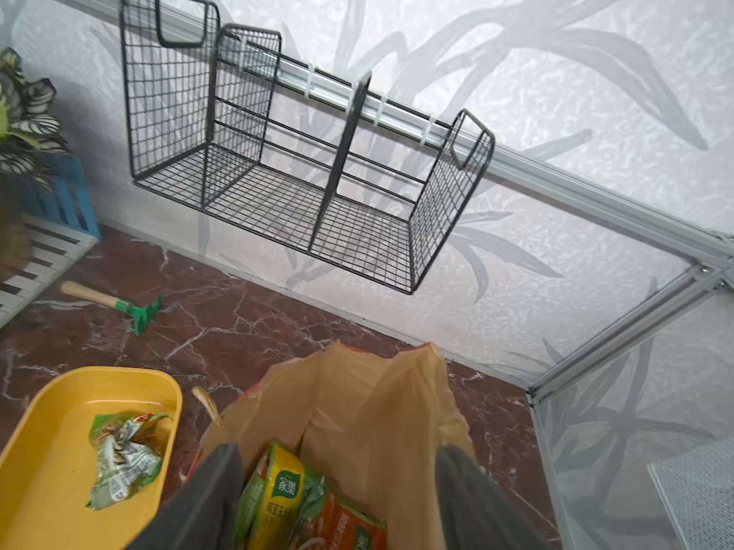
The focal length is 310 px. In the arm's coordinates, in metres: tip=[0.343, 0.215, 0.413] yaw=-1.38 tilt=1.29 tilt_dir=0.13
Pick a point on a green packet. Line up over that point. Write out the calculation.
Green packet: at (122, 437)
Spot straight below the gripper: below the picture
Error right in the picture ≈ -0.182 m
Error up in the picture ≈ 0.113 m
Picture right, in the arm's axes = (cos(yaw), sin(yaw)) = (cos(-1.38), sin(-1.38)) = (0.190, -0.982)
Picture up, in the arm's axes = (-sin(yaw), cos(yaw)) = (0.982, 0.190)
Move = error right × picture right + error up × picture up = -0.182 × (0.190, -0.982) + 0.113 × (0.982, 0.190) = (0.076, 0.200) m
New position = tip + move = (0.343, 0.215) + (0.076, 0.200) = (0.419, 0.415) m
Length of the move = √(0.076² + 0.200²) = 0.214 m
Already lined up (within 0.02 m)? 0.214 ≥ 0.02, so no
